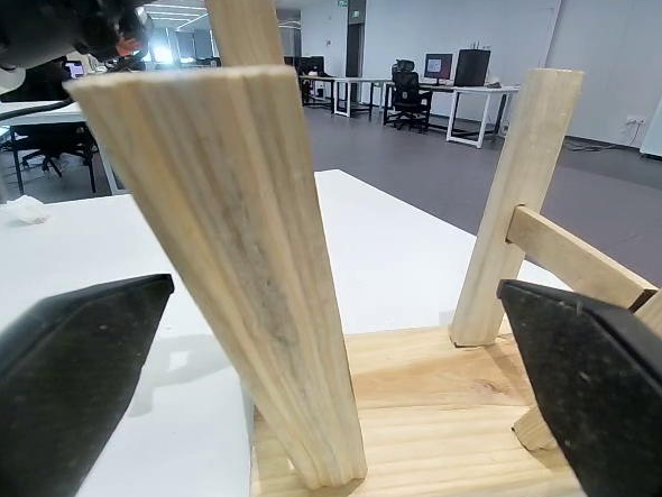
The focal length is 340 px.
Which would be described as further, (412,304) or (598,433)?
(412,304)

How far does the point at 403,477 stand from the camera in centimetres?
19.3

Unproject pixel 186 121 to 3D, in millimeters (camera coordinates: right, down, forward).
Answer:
(-26, -23, 62)

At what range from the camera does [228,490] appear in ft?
0.67

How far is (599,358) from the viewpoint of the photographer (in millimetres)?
60

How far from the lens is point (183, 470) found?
0.21 meters

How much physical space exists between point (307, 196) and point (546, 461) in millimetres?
230

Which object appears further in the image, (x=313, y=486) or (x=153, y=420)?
(x=153, y=420)

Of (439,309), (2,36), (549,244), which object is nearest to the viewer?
(2,36)

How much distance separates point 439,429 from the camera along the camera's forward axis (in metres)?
0.22

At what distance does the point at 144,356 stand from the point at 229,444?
0.599ft

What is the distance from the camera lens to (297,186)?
7.6cm

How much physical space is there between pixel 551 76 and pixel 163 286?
0.23m

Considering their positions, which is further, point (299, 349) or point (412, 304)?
point (412, 304)

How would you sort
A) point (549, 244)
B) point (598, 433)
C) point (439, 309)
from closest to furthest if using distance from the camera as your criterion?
point (598, 433) → point (549, 244) → point (439, 309)

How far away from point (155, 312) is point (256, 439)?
162 mm

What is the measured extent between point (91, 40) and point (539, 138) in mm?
251

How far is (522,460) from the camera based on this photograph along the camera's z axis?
201 millimetres

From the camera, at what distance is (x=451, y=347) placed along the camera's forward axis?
291mm

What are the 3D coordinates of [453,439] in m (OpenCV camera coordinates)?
(0.080, 0.124, 0.214)

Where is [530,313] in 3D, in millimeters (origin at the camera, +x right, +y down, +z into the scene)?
(49, 16, 82)

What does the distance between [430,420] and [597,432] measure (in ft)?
0.61

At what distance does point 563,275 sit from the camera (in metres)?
0.21
